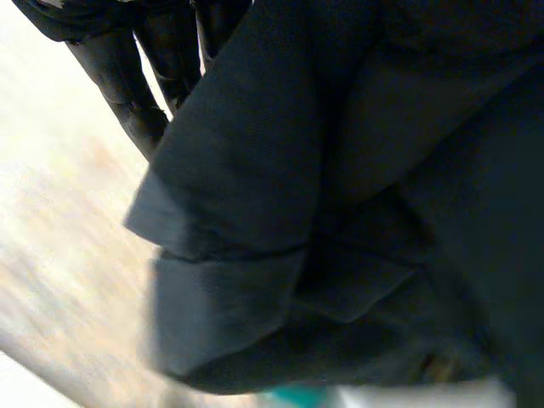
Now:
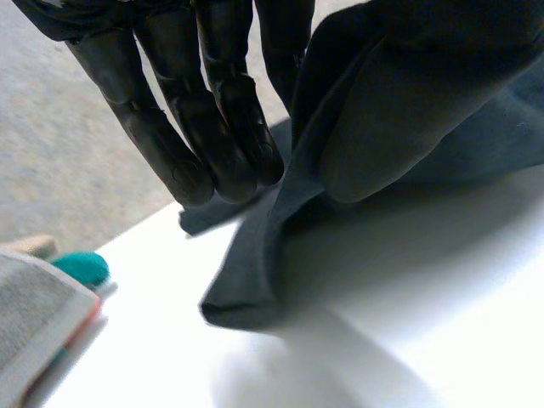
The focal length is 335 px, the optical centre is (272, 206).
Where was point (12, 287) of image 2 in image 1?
out of view
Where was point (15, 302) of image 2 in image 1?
out of view
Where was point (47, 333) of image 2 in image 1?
out of view
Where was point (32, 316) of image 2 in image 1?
out of view
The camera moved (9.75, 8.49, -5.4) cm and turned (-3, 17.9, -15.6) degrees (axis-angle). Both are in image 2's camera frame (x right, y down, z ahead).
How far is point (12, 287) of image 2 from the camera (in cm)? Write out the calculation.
Match in image 1: out of view, so can't triangulate
Depth by eye ≈ 26.7 cm
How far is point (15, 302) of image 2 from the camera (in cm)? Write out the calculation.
Match in image 1: out of view, so can't triangulate
Depth by eye ≈ 26.2 cm
